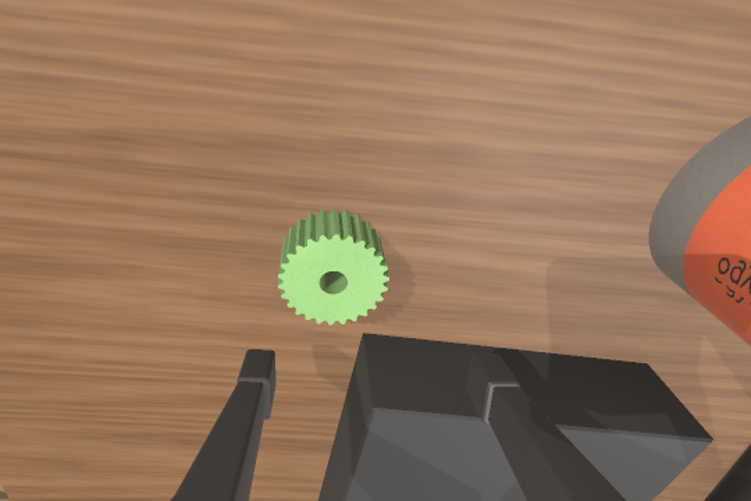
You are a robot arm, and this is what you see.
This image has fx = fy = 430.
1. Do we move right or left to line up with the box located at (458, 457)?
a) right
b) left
a)
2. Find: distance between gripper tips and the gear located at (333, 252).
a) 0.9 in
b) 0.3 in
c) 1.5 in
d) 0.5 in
c)
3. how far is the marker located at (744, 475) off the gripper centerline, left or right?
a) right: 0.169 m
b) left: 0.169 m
a)
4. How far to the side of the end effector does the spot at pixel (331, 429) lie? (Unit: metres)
Left: 0.011 m.
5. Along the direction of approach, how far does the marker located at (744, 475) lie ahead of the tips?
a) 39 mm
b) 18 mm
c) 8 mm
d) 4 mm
a)
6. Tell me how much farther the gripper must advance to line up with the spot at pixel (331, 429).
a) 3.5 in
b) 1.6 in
b)
